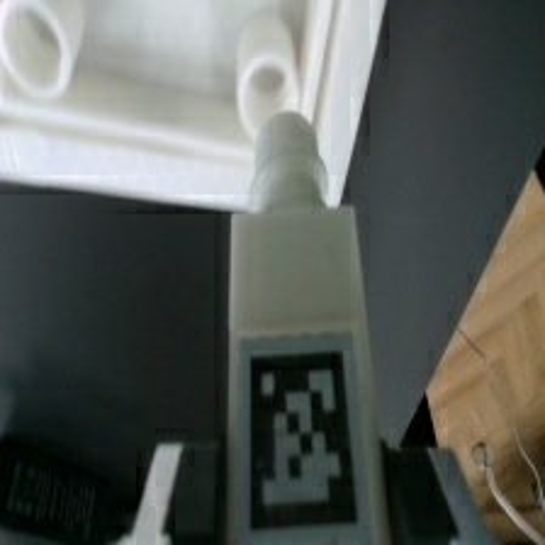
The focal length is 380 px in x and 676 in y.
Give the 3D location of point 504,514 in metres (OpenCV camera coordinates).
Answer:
(1.370, 0.832, 2.309)

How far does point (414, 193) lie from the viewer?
0.928 feet

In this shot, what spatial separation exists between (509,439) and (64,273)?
7.474 feet

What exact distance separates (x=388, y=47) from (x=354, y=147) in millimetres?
43

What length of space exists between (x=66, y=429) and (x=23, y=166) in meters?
0.216

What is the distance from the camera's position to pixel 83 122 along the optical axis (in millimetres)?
211

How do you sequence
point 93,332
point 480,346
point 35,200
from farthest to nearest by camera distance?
point 480,346
point 93,332
point 35,200

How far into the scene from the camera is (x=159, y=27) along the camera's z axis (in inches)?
8.44

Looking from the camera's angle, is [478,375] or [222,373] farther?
[478,375]

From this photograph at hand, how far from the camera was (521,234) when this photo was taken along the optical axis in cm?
140.9

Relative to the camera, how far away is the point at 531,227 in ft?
4.587

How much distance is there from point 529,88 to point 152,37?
0.238m

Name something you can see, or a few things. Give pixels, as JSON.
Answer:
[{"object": "leg", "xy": [298, 341]}]

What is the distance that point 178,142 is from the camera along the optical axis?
21.5 cm

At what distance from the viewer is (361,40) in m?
0.196

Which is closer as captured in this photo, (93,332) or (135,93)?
(135,93)

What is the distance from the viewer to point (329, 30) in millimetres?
193

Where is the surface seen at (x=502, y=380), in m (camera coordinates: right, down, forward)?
(1.055, 0.296, 1.802)
